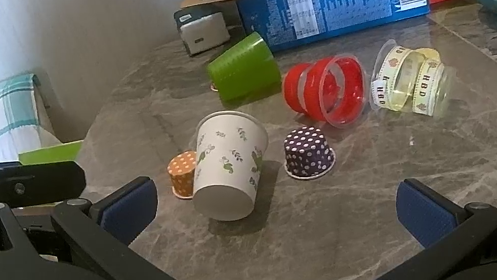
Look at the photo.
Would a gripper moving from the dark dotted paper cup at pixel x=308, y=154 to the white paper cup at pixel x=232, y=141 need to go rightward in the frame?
no

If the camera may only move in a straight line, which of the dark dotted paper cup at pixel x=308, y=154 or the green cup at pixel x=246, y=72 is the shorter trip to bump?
the dark dotted paper cup

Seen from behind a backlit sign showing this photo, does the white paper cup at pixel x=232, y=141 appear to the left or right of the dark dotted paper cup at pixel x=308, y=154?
right

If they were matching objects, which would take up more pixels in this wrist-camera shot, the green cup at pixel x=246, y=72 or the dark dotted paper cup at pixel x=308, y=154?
the dark dotted paper cup

